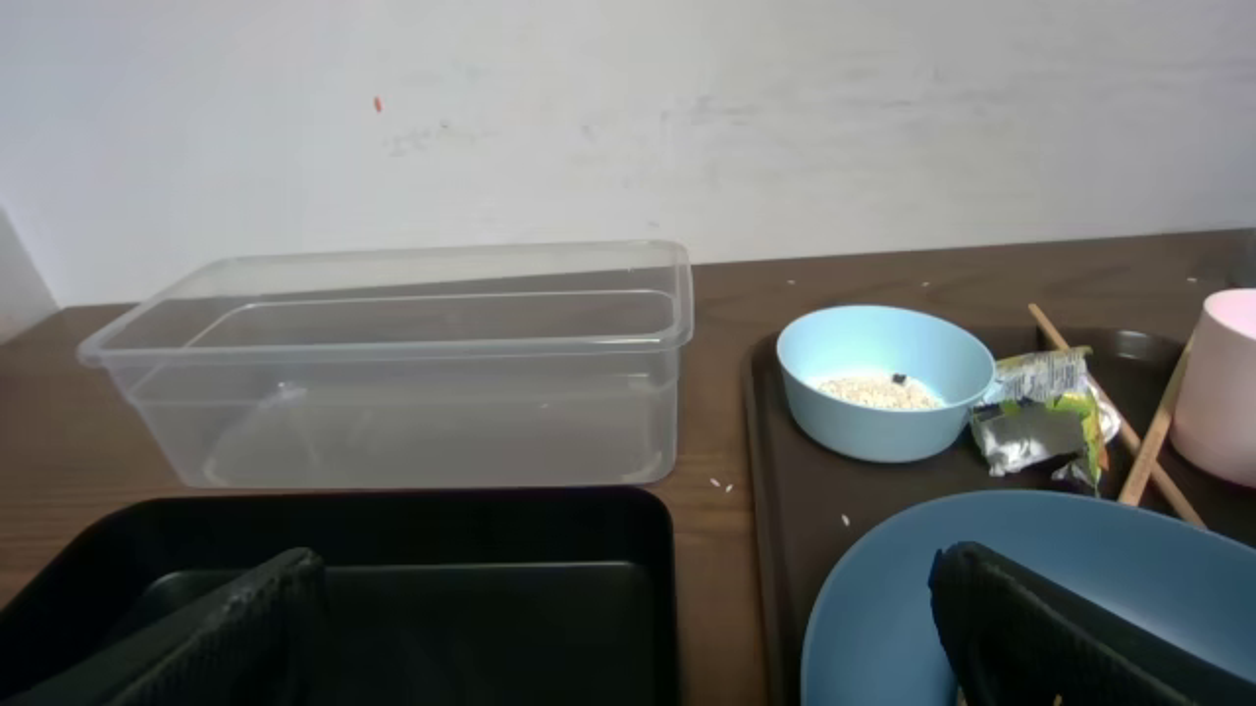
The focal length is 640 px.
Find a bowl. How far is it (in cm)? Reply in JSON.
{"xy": [848, 340], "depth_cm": 41.8}
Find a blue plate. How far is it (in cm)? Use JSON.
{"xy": [1152, 567], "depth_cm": 24.8}
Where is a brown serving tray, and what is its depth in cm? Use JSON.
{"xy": [817, 487], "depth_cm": 34.6}
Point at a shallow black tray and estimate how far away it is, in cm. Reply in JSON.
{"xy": [503, 587], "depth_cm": 29.9}
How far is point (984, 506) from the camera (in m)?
0.27
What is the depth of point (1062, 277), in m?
0.56
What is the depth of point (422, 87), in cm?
53.2
